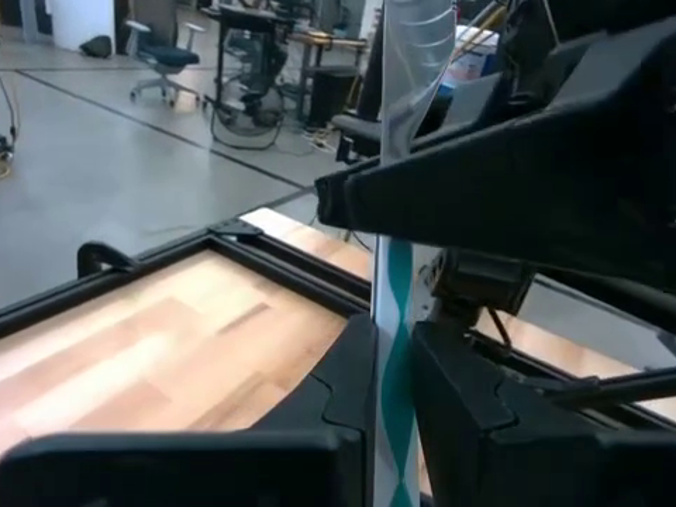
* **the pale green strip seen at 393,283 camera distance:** 100 millimeters
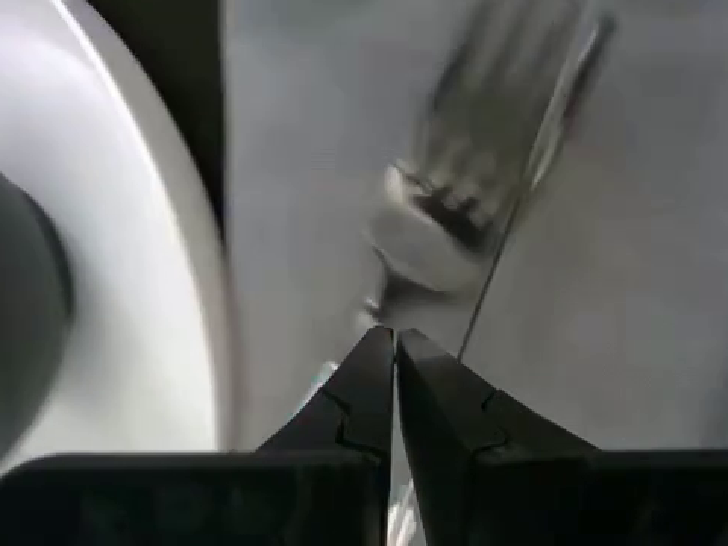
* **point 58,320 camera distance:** 171 millimeters
